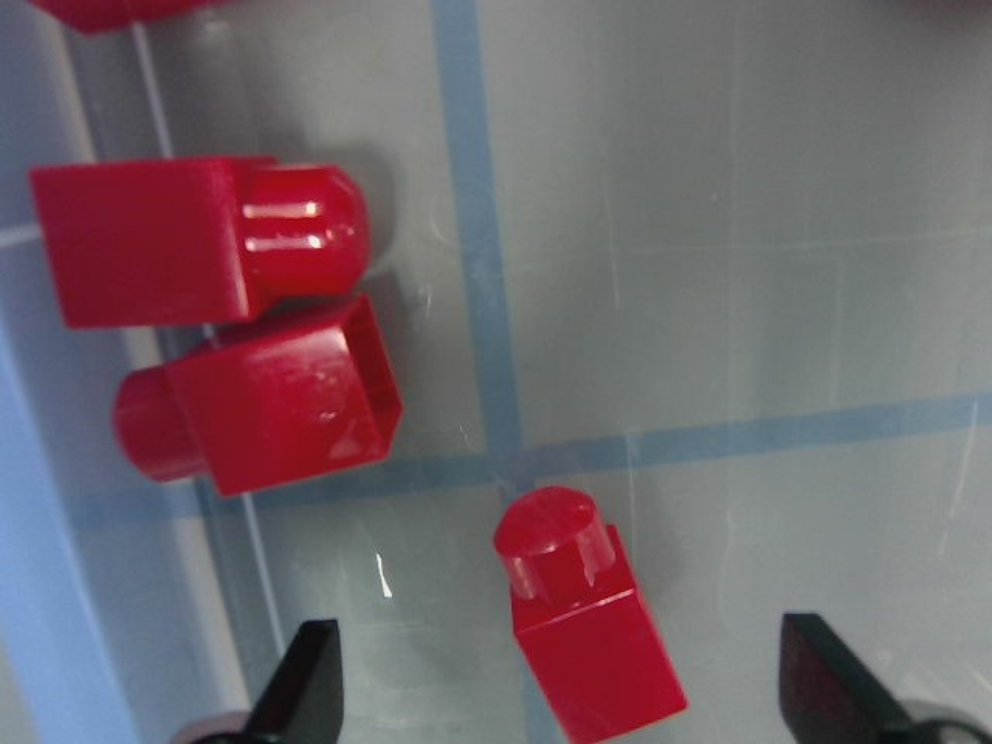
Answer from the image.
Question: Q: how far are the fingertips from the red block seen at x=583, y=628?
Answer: 0.008 m

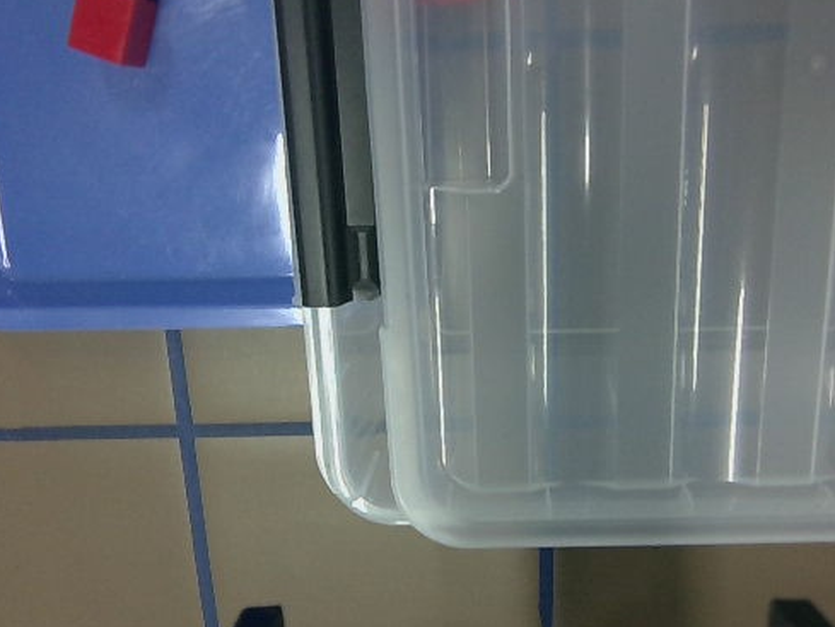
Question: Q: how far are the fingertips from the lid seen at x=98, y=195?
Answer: 0.420 m

